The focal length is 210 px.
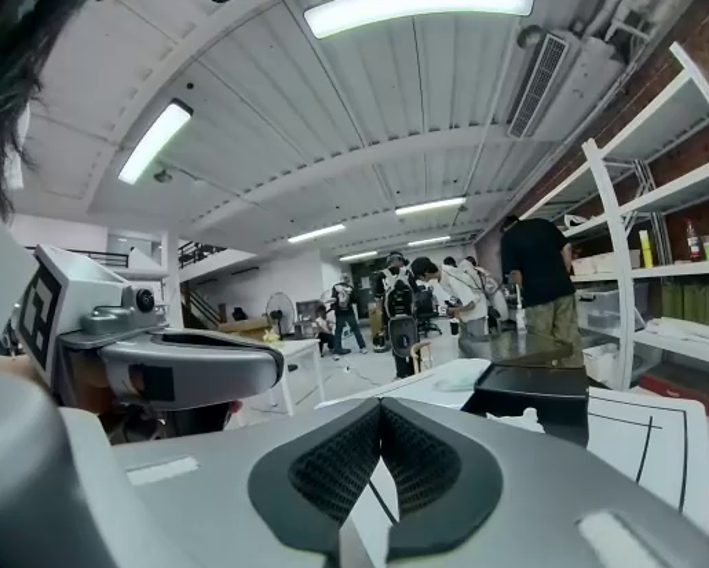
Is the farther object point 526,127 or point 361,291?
point 361,291

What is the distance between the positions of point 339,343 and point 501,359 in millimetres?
3548

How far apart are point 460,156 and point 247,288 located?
570.8 centimetres

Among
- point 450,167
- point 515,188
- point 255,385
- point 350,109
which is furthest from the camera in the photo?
point 515,188

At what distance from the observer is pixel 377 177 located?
294.0 cm

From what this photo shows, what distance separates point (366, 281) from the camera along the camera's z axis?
5498mm

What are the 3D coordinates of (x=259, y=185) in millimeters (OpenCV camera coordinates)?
(-1379, -1406, 2773)

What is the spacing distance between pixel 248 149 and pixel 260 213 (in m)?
1.607

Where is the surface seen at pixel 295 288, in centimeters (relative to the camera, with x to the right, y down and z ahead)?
(-152.9, 11.9, 534.7)

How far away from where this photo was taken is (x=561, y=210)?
1828 mm

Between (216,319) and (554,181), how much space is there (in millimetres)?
8008

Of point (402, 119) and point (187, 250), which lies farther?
point (187, 250)

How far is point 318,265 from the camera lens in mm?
5287

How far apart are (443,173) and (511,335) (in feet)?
8.790

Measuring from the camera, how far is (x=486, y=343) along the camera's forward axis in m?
1.325

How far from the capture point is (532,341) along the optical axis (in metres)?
1.101

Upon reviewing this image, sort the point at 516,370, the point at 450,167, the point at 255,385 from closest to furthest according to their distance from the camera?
the point at 255,385 → the point at 516,370 → the point at 450,167

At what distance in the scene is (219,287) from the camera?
5648mm

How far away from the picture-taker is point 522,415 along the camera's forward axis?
31.2cm

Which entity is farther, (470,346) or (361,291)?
(361,291)

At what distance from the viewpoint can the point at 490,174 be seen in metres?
2.877

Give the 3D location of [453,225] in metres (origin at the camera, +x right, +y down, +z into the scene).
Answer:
(2.546, -1.554, 4.965)

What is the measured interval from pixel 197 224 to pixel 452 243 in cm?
568.2
